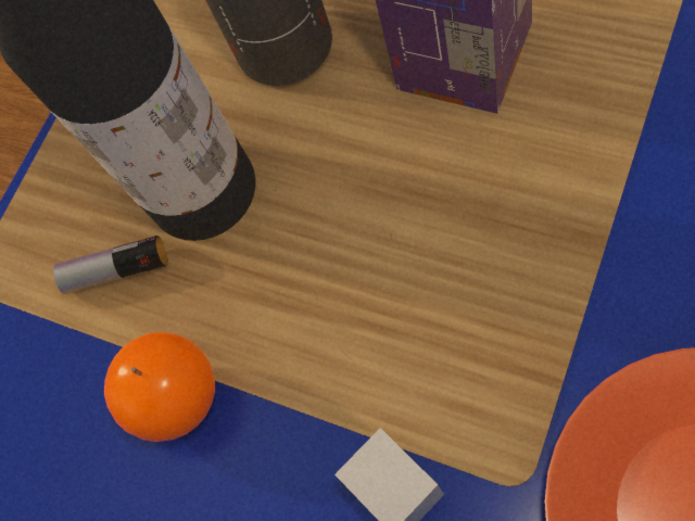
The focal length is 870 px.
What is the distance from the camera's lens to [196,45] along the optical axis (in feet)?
2.083

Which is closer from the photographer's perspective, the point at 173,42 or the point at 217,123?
the point at 173,42

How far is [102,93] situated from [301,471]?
0.783 ft

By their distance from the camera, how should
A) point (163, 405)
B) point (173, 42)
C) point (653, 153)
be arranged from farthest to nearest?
point (653, 153) → point (163, 405) → point (173, 42)

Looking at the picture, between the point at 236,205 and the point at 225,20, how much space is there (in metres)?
0.116

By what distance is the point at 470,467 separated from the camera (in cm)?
48.8

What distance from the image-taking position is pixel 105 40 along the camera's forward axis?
398 millimetres

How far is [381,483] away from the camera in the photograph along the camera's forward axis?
454mm

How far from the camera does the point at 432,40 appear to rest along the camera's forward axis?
518mm

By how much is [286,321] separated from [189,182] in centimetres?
10.4

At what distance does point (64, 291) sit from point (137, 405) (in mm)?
124

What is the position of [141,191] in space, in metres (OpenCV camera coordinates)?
(-0.120, -0.040, 0.509)

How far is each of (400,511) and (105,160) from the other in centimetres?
24.5

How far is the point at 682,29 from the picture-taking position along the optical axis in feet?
1.863

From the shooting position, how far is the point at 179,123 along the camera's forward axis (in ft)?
1.533

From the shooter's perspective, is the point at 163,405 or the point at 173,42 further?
the point at 163,405

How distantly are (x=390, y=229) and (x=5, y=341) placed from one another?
26.3cm

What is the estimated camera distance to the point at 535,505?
1.560 feet

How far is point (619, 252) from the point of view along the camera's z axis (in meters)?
0.520

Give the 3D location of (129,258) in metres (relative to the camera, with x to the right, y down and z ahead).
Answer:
(-0.139, -0.001, 0.555)

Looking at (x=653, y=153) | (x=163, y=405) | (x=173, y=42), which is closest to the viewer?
(x=173, y=42)

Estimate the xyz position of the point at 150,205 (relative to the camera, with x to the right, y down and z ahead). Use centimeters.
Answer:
(-12.0, -3.3, 52.9)
